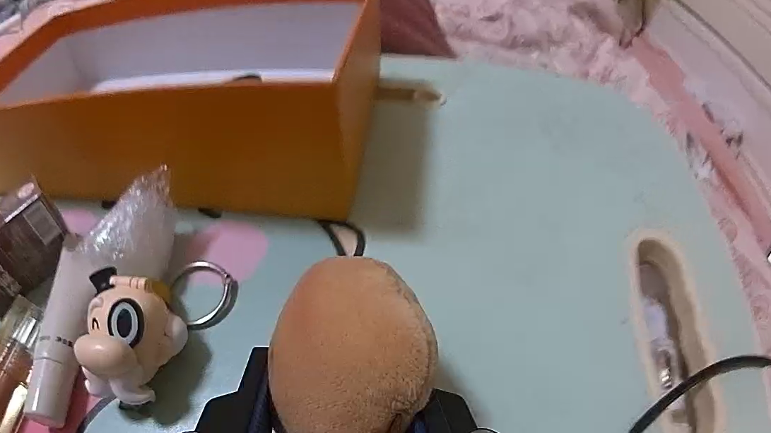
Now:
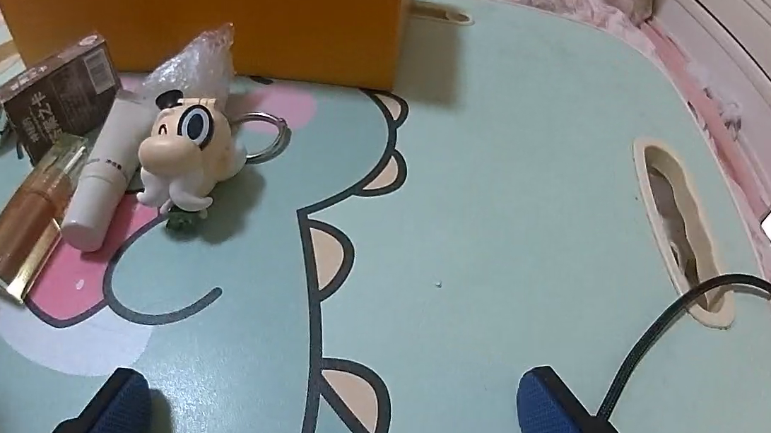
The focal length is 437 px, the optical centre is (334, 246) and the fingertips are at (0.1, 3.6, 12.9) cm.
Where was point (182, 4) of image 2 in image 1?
[120, 136]
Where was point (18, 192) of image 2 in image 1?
out of view
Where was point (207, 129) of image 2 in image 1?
[136, 325]
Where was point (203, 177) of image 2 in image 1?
[141, 371]
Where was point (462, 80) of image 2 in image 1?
[431, 188]
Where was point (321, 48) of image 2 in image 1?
[265, 181]
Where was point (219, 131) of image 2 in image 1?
[151, 320]
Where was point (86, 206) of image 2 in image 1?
[41, 393]
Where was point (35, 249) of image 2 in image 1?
[4, 424]
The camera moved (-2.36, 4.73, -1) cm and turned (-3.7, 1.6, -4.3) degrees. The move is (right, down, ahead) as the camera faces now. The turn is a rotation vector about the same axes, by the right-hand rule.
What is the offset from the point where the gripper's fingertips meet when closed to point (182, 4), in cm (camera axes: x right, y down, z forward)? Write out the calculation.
Same point in image 1: (120, 136)
Lens distortion: too large to triangulate
Depth ≈ 16.4 cm
Right of the camera ≈ -6.8 cm
Down from the camera ≈ -10.7 cm
From the fingertips = (right, down, depth) - fingertips = (-6.8, -10.7, 16.4) - (0.1, 3.6, 12.9) = (-6.9, -14.3, 3.5) cm
Would closing now pinch that exact spot? no
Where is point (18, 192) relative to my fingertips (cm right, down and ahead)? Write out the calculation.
Same point in image 1: out of view, so can't triangulate
Depth ≈ 13.4 cm
Right of the camera ≈ -12.1 cm
Down from the camera ≈ -2.1 cm
From the fingertips = (right, down, depth) - fingertips = (-12.1, -2.1, 13.4) - (0.1, 3.6, 12.9) = (-12.2, -5.7, 0.5) cm
Would closing now pinch that exact spot? no
